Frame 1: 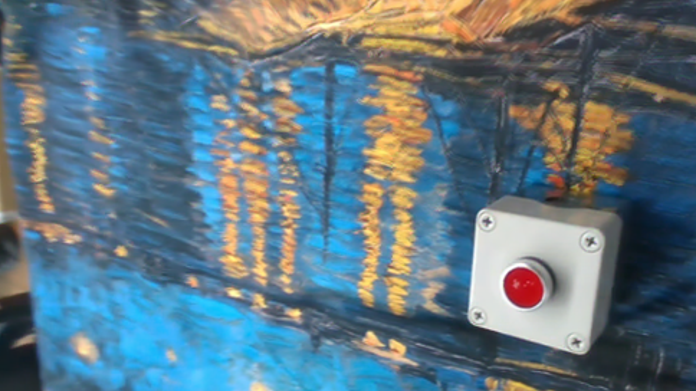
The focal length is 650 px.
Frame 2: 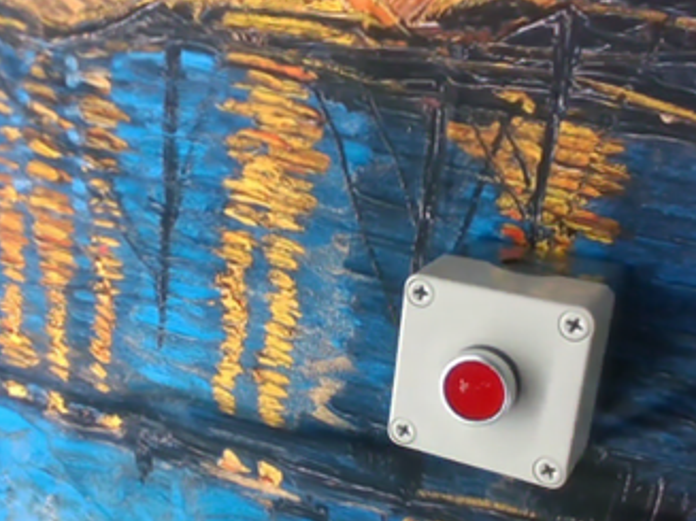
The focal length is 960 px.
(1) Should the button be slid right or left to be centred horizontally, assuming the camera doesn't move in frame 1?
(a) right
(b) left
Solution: (b)
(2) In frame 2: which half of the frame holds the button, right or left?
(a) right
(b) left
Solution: (a)
